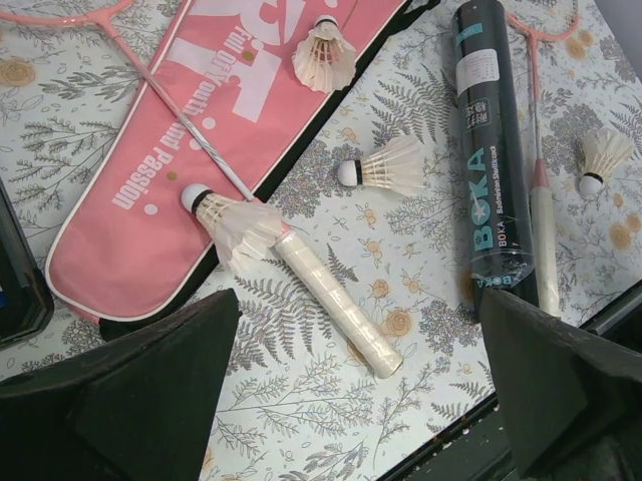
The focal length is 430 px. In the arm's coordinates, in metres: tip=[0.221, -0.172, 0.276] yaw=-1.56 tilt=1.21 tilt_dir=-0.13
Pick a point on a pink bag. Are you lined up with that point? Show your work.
Pink bag: pixel (130, 246)
Spot straight below the gripper: (255, 349)
Error right in the picture ≈ -0.109 m
Error up in the picture ≈ 0.077 m
Picture right, in the arm's axes = (cos(yaw), sin(yaw)) = (cos(-1.56), sin(-1.56)) = (0.011, -1.000)
Picture up, in the arm's axes = (-sin(yaw), cos(yaw)) = (1.000, 0.011)
Move = error right · picture right + error up · picture up = -0.109 · (0.011, -1.000) + 0.077 · (1.000, 0.011) = (0.076, 0.110) m
Target = tip + move = (0.221, -0.172) + (0.076, 0.110) = (0.297, -0.062) m
Distance to move = √(0.076² + 0.110²) = 0.134 m
Lined up (within 0.02 m)? 0.134 ≥ 0.02, so no
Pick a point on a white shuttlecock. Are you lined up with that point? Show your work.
White shuttlecock: pixel (326, 55)
Spot straight below the gripper: (255, 349)
Error right in the picture ≈ 0.040 m
Error up in the picture ≈ 0.287 m
Picture right, in the arm's axes = (cos(yaw), sin(yaw)) = (cos(-1.56), sin(-1.56)) = (0.011, -1.000)
Picture up, in the arm's axes = (-sin(yaw), cos(yaw)) = (1.000, 0.011)
Move = error right · picture right + error up · picture up = 0.040 · (0.011, -1.000) + 0.287 · (1.000, 0.011) = (0.287, -0.037) m
Target = tip + move = (0.221, -0.172) + (0.287, -0.037) = (0.508, -0.209) m
Distance to move = √(0.287² + (-0.037)²) = 0.289 m
Lined up (within 0.02 m)? 0.289 ≥ 0.02, so no
